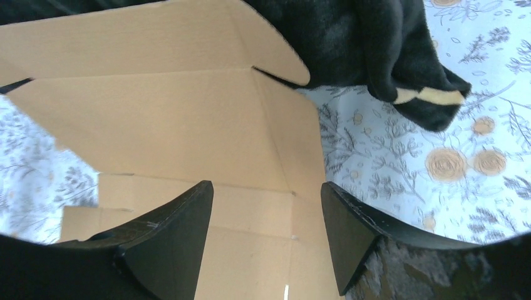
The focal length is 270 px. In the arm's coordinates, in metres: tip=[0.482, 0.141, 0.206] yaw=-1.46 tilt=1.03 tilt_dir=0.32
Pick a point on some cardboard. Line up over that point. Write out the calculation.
Cardboard: at (148, 94)
Where the gripper would land: (314, 185)
Error right in the image ≈ -0.134 m
Error up in the image ≈ 0.085 m
Image right, in the arm's axes = (cos(yaw), sin(yaw)) = (cos(-1.46), sin(-1.46)) = (0.111, -0.994)
Image up, in the arm's axes = (-sin(yaw), cos(yaw)) = (0.994, 0.111)
Move = error right * image right + error up * image up = -0.134 * (0.111, -0.994) + 0.085 * (0.994, 0.111) = (0.070, 0.143) m
Goal = tip + move = (0.482, 0.141) + (0.070, 0.143) = (0.552, 0.284) m
Distance to move = sqrt(0.070^2 + 0.143^2) = 0.159 m
Lined up to begin with (within 0.02 m)? 0.159 >= 0.02, so no
